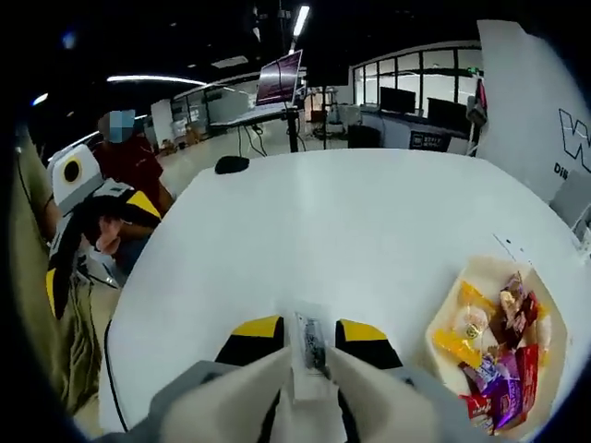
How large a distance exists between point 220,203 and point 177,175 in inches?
142.42

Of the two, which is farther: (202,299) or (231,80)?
(231,80)

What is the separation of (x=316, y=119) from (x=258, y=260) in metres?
5.04

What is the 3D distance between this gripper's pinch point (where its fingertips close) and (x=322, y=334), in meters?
0.03

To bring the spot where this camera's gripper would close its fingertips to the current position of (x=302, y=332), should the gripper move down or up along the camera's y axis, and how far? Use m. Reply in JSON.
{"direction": "down", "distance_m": 0.024}

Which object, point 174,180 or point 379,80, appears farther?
point 379,80

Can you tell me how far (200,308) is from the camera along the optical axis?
6.34 inches

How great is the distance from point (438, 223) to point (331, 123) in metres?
4.42

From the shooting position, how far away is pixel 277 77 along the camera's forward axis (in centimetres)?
60.8

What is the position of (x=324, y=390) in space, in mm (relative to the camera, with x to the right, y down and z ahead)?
(13, 114, 104)

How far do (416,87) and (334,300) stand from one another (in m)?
4.69

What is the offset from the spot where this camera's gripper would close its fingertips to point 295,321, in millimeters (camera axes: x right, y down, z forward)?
(-21, 20, 23)

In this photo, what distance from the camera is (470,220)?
24.2 cm

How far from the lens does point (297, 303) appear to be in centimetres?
16.6

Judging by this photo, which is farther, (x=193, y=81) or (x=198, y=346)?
(x=193, y=81)

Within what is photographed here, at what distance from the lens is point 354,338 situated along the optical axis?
82 millimetres

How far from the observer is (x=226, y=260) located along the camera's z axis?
0.699 feet

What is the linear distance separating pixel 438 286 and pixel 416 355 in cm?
8.0

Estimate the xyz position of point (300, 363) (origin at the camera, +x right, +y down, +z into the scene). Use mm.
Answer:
(-4, 100, 123)

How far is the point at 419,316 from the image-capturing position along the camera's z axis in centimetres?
14.0

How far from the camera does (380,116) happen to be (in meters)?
1.96

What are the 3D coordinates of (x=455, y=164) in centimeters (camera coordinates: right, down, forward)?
(48.5, -21.7, 46.9)

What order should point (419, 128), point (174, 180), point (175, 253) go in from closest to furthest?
point (175, 253) → point (419, 128) → point (174, 180)

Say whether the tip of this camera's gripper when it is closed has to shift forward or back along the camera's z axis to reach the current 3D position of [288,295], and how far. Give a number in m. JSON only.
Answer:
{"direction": "forward", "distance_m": 0.045}

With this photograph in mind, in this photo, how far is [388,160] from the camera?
46.3 cm

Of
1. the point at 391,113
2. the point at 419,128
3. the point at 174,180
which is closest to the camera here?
the point at 419,128

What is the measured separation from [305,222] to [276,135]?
489.2 centimetres
